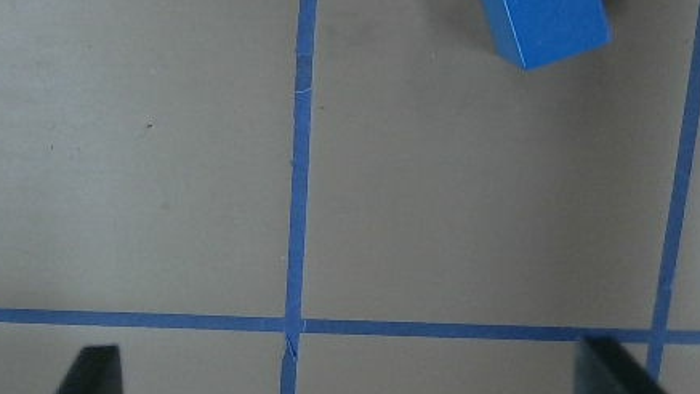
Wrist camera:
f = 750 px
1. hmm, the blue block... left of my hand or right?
right
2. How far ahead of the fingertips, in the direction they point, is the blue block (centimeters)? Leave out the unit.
24
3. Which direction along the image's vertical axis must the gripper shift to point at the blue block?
up
